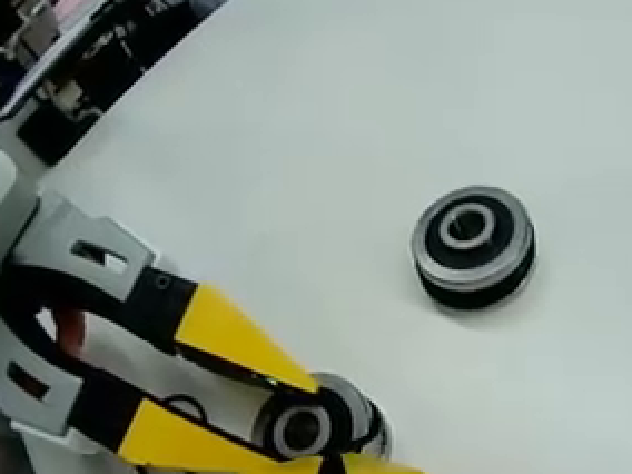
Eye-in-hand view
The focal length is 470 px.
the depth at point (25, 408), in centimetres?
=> roughly 12.6 cm
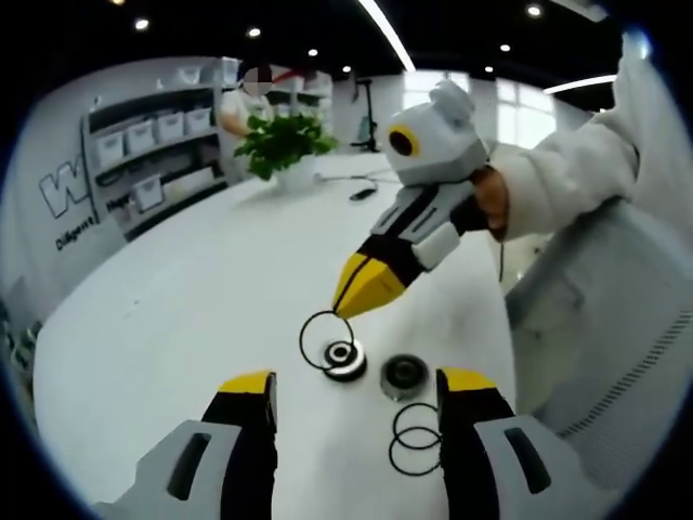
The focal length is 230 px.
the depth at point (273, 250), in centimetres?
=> roughly 41.3 cm
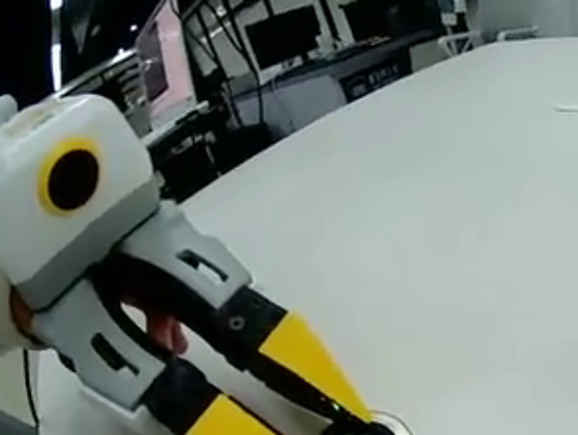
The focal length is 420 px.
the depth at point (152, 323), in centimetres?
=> roughly 18.6 cm
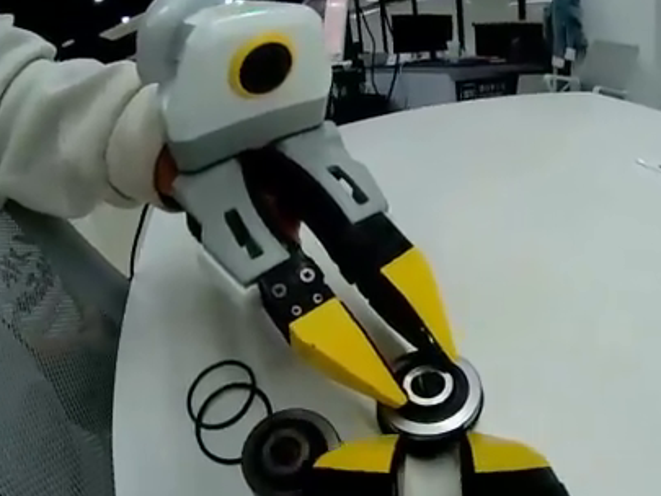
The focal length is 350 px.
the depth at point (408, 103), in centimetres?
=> roughly 230.2 cm
